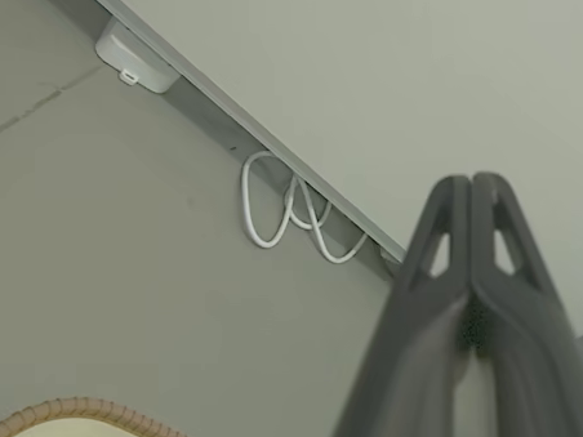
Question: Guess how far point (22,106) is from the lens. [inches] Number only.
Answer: 28.8

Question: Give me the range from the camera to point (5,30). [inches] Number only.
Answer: 30.0

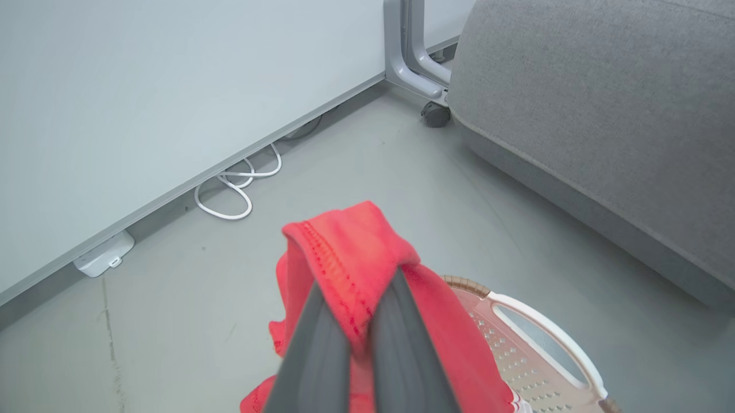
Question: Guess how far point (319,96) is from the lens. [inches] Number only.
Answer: 23.9

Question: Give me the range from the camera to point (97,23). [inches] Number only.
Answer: 12.6

